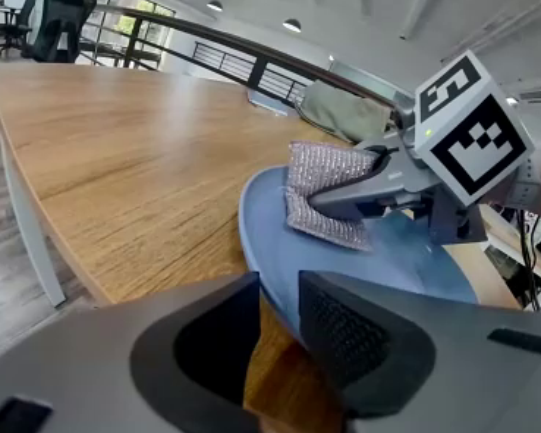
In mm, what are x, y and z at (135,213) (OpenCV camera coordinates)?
(-102, 1, 156)

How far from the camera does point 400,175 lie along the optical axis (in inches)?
6.13

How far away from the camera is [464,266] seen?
0.304 meters

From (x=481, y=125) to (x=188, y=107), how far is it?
0.446 metres

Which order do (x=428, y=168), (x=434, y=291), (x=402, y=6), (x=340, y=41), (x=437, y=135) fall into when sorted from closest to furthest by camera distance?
(x=437, y=135), (x=428, y=168), (x=434, y=291), (x=402, y=6), (x=340, y=41)

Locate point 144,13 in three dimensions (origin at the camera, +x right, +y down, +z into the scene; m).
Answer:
(-1.015, -1.468, 1.104)

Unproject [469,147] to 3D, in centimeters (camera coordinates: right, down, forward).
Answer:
(12.2, -3.5, 10.0)

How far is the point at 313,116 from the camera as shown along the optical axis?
766mm

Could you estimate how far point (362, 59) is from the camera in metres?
4.304

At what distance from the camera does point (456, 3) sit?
6.082 ft

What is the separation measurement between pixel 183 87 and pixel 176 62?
21.435ft

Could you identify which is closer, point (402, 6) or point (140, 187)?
point (140, 187)

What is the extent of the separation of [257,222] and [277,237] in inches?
0.85

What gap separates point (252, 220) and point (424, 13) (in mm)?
5535

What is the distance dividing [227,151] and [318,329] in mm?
261

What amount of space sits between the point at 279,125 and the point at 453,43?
5.751 metres

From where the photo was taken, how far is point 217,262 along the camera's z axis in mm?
158

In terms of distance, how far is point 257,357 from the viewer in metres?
0.120

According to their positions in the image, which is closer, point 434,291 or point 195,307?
point 195,307

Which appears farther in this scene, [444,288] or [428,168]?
[444,288]

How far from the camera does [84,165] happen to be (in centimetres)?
16.2

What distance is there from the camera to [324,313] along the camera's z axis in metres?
0.090

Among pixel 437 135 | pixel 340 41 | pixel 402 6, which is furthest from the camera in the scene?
pixel 340 41
